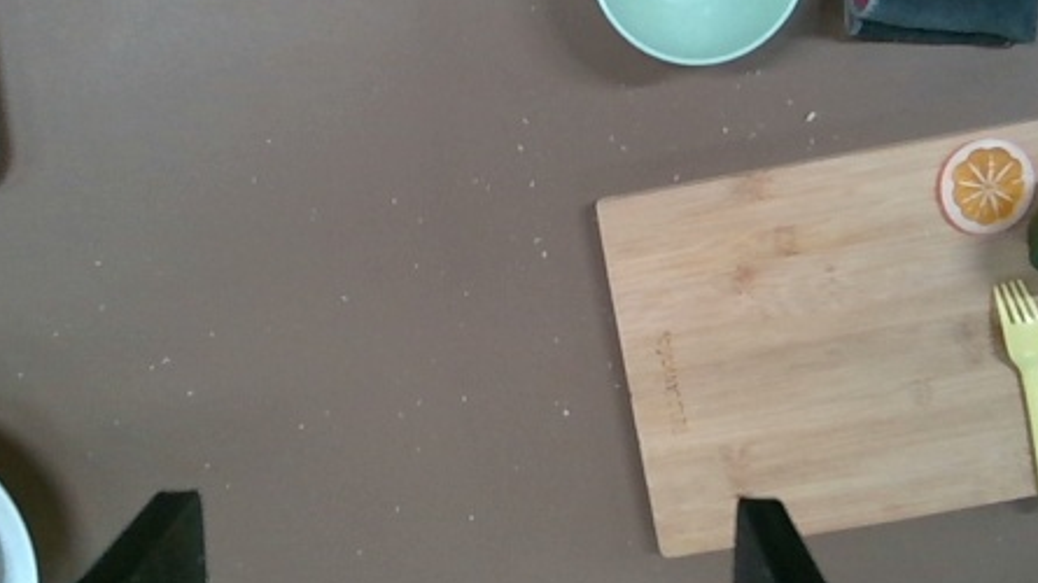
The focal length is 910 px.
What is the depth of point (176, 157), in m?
0.574
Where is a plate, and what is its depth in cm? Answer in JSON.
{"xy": [10, 537], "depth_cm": 58.2}
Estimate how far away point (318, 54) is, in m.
0.562
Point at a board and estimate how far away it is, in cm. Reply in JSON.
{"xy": [836, 329], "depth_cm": 56.2}
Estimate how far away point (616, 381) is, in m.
0.585
